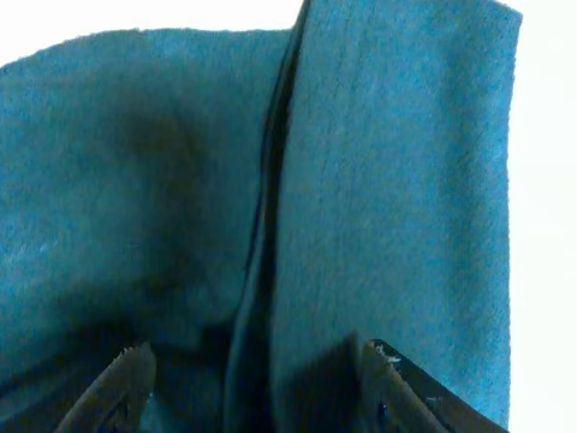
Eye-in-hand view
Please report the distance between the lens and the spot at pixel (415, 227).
About 12 cm.
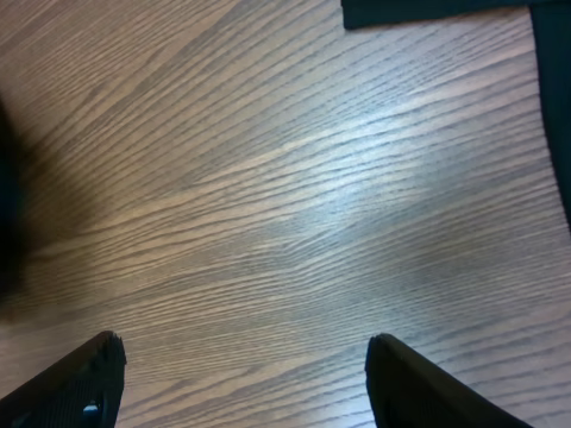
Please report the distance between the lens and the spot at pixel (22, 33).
About 36 cm.
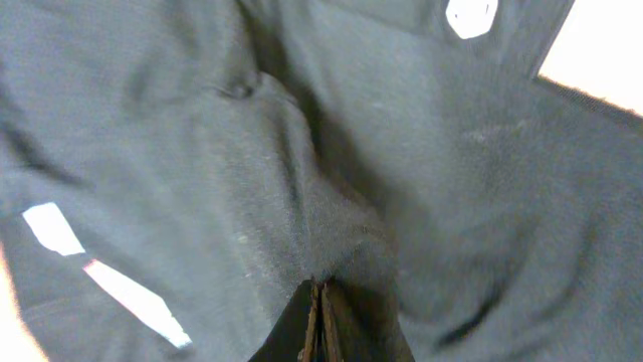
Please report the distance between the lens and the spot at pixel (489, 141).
About 14 cm.
